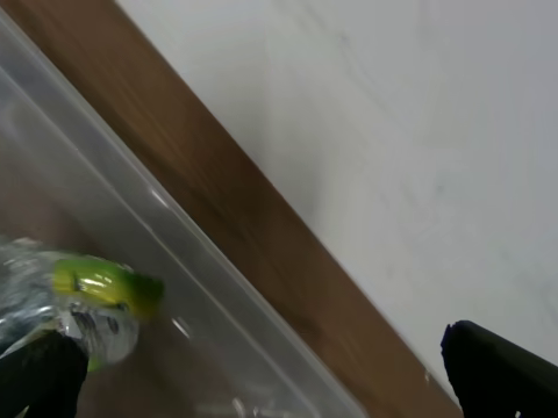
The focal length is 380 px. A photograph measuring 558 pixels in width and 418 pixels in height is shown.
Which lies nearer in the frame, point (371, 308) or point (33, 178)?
point (33, 178)

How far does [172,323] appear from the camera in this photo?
264mm

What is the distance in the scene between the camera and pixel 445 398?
0.405 m

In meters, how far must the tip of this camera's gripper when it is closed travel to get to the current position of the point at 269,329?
0.115

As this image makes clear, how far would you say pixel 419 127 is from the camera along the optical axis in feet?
0.866

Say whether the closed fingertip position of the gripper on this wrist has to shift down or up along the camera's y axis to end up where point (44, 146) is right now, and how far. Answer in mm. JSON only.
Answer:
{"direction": "up", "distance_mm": 70}

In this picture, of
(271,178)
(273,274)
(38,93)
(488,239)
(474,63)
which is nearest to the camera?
(38,93)

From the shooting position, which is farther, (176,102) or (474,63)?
(176,102)

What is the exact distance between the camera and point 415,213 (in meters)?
0.304

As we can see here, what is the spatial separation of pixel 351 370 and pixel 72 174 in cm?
28.4

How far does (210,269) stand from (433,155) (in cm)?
17.5

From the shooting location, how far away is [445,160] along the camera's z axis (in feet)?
0.877

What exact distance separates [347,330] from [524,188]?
195 mm

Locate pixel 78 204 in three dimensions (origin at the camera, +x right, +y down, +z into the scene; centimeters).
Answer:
(-12.5, -0.3, 23.0)

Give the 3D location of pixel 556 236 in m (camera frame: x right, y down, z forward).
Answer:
(0.185, 0.018, 0.256)

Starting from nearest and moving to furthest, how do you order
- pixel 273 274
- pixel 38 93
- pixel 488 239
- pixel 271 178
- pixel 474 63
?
pixel 38 93
pixel 474 63
pixel 488 239
pixel 273 274
pixel 271 178

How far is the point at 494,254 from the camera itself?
28.8 cm

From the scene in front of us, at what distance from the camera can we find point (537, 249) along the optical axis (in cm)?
26.8

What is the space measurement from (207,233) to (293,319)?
0.350ft

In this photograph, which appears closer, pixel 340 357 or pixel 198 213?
pixel 198 213

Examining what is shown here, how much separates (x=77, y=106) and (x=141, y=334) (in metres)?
0.150

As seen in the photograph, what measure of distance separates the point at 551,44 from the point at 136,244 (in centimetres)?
25.5

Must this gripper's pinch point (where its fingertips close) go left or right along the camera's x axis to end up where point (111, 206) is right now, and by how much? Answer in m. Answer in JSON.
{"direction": "left", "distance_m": 0.093}

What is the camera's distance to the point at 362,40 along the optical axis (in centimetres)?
25.1

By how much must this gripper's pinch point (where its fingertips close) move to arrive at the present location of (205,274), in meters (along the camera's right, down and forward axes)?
(-0.037, 0.003, 0.116)

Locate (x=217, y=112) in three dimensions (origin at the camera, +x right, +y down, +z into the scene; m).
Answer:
(-0.058, -0.092, 0.357)

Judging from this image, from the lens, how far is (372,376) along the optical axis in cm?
35.9
